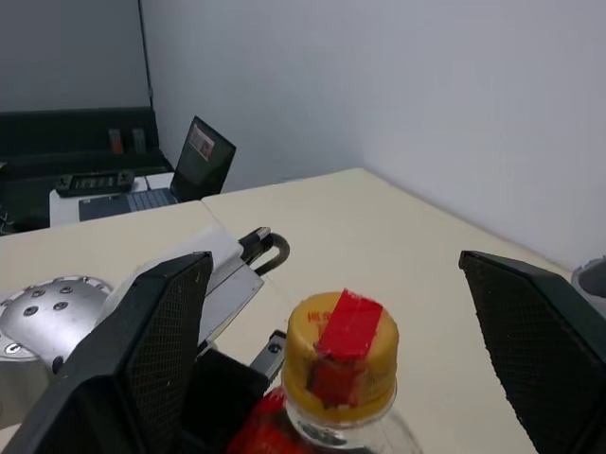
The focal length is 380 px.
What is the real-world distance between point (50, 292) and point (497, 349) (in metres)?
0.19

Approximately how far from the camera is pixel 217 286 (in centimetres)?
13.2

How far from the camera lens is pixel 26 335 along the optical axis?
164 mm

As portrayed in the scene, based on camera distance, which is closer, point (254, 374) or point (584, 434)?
point (584, 434)

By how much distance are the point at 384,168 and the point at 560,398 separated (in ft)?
2.60

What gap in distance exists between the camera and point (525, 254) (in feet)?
1.95

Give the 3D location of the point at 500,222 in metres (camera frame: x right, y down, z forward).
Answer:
(0.355, -0.007, 0.652)

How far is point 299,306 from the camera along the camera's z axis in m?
0.10

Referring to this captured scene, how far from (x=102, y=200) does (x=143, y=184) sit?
110 mm

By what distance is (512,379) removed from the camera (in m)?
0.08

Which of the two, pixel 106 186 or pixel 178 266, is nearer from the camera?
pixel 178 266

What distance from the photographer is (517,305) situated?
0.08 meters

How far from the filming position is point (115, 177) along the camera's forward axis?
3.168 feet

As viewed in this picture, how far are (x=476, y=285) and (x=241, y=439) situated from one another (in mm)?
82

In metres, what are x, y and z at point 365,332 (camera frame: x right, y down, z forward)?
(0.017, 0.026, 0.093)

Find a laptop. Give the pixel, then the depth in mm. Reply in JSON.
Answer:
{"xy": [194, 161], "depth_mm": 936}

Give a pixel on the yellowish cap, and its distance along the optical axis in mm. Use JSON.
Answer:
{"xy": [338, 354], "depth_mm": 87}

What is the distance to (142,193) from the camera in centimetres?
95.2

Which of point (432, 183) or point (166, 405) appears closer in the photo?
point (166, 405)
